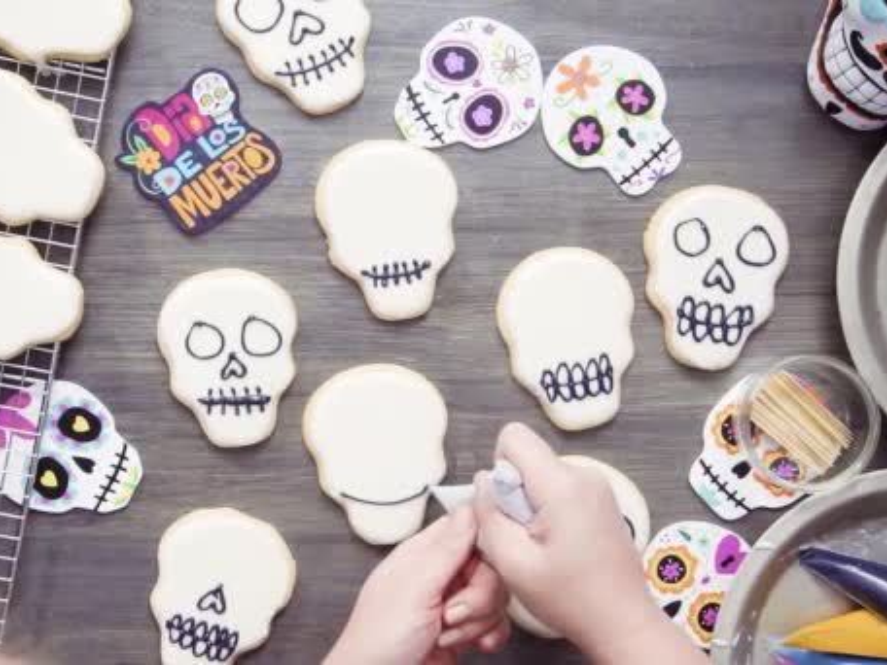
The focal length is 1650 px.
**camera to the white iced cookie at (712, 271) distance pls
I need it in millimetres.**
906 millimetres

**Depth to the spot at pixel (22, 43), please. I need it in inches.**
34.8 inches

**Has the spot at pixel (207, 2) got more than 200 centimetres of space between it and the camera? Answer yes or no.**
no

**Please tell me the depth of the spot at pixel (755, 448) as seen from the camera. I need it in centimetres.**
90.4 centimetres

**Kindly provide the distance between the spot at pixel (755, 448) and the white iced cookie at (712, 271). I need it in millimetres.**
100 millimetres

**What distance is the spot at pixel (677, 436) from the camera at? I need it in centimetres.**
91.2 centimetres

